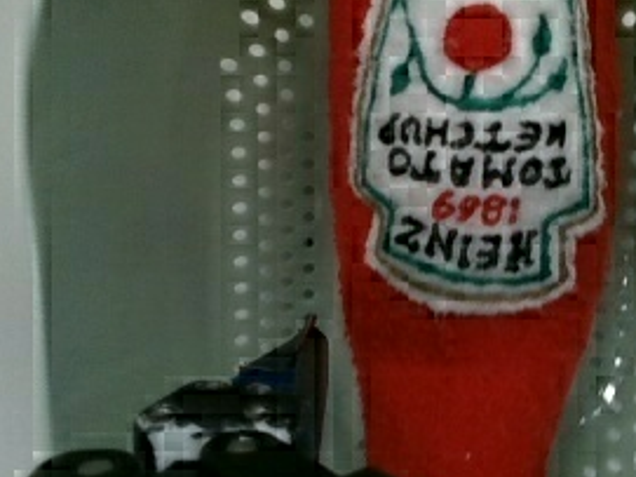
the spot at pixel (x=118, y=24) camera distance: 18.5 centimetres
camera depth of the spot at pixel (x=212, y=447): 10.4 centimetres
distance from the spot at pixel (x=212, y=447) to the spot at pixel (x=247, y=438): 0.5 centimetres
more remote of the spot at pixel (x=247, y=438) and the spot at pixel (x=472, y=370): the spot at pixel (x=472, y=370)
